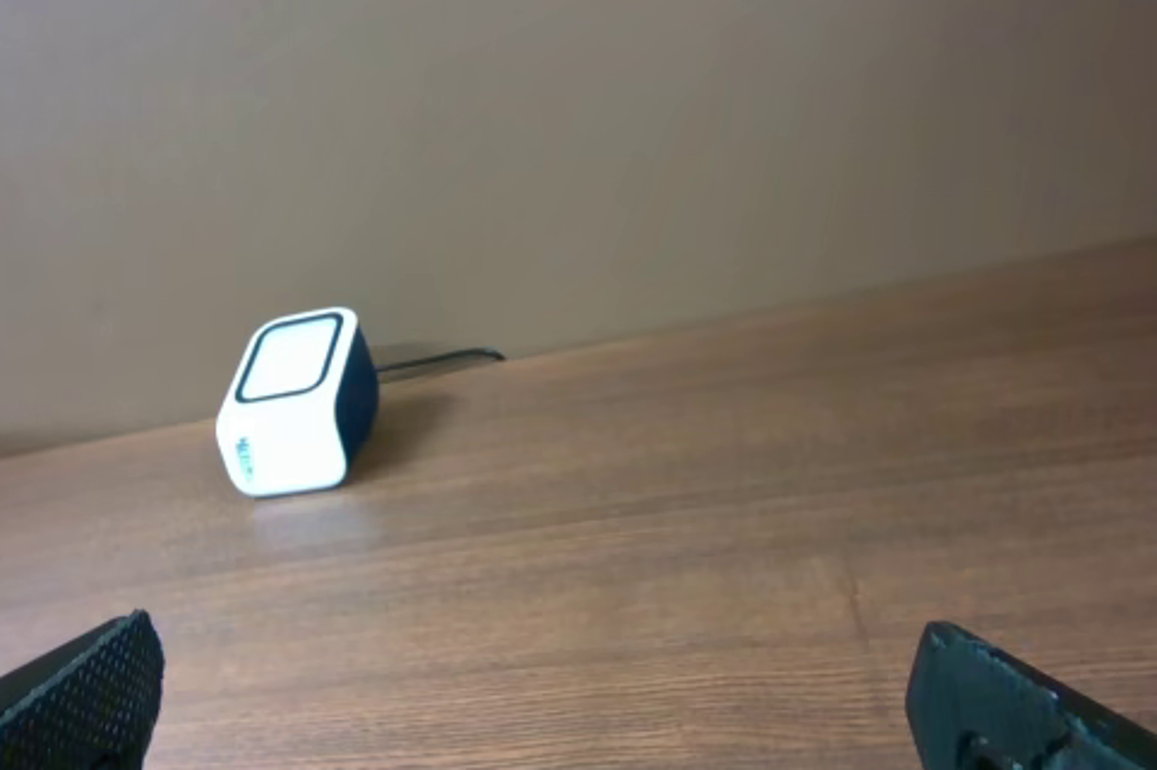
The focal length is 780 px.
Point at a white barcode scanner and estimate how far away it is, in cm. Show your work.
Position in the image: (298, 406)
Edges: (216, 418), (379, 388)
Apparent span = sqrt((379 - 216)**2 + (418 - 388)**2) = 166 px
Actual span ~ 11.7 cm
Depth = focal length * actual span / apparent span = 780 * 11.7 / 166 = 55.0 cm
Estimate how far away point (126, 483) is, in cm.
61.5
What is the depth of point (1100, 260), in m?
0.546
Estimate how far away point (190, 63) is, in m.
0.559
